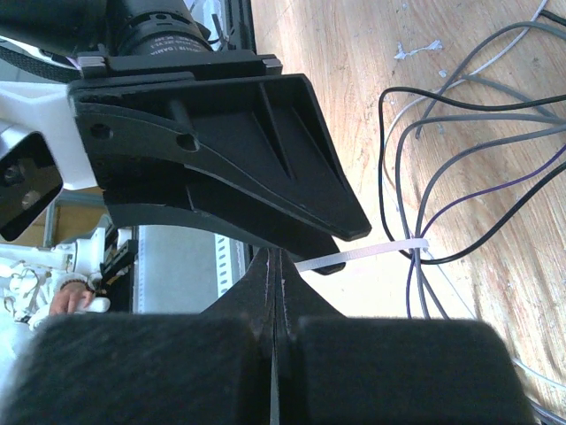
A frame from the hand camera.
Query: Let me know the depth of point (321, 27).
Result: roughly 35.4 centimeters
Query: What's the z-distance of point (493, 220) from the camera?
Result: roughly 20.2 centimeters
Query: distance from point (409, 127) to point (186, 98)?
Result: roughly 17.5 centimeters
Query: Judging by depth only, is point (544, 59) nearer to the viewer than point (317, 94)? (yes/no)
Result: yes
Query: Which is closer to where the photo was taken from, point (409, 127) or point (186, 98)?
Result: point (186, 98)
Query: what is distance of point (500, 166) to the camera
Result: roughly 20.2 centimeters
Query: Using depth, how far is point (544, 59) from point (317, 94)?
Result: roughly 19.5 centimeters
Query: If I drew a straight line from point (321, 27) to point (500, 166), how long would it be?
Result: roughly 24.1 centimeters
